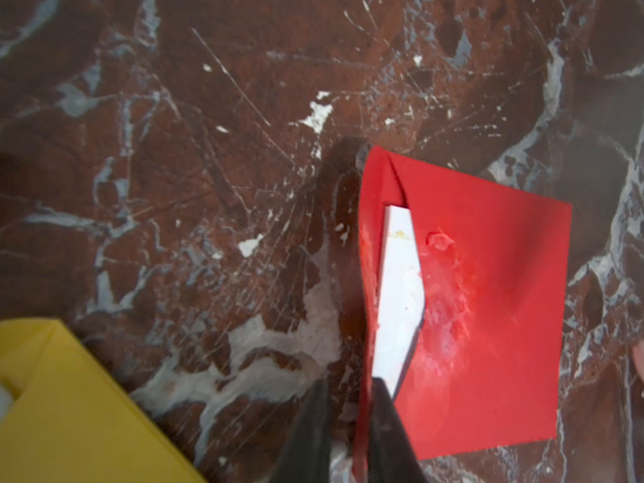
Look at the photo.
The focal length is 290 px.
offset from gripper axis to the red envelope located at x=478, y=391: 54 mm to the right, then 23 mm down.
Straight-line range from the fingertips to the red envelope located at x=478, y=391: 62 mm.
